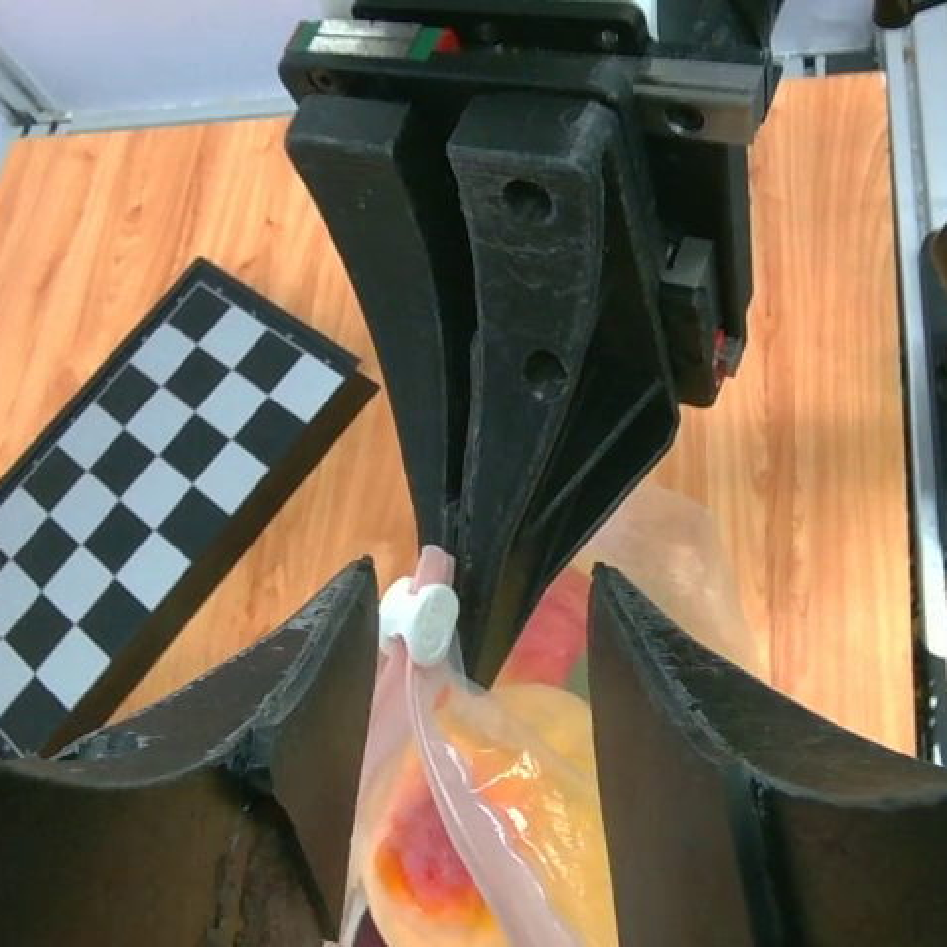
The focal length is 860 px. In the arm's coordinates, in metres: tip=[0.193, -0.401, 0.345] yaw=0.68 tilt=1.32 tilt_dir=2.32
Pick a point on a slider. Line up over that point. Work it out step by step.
Slider: at (425, 624)
Where the gripper would land: (518, 622)
Gap right in the image ~ -0.015 m
Gap up in the image ~ -0.004 m
Image right, in the arm's axes = (cos(yaw), sin(yaw)) = (cos(0.68), sin(0.68)) = (0.778, 0.629)
Image up, in the arm's axes = (-sin(yaw), cos(yaw)) = (-0.629, 0.778)
Move = gap right * image right + gap up * image up = -0.015 * (0.778, 0.629) + (-0.004) * (-0.629, 0.778) = (-0.009, -0.013) m
Goal = tip + move = (0.193, -0.401) + (-0.009, -0.013) = (0.184, -0.414) m
Distance to move = sqrt((-0.009)**2 + (-0.013)**2) = 0.016 m
Lined up already (within 0.02 m)? 0.016 < 0.02, so yes
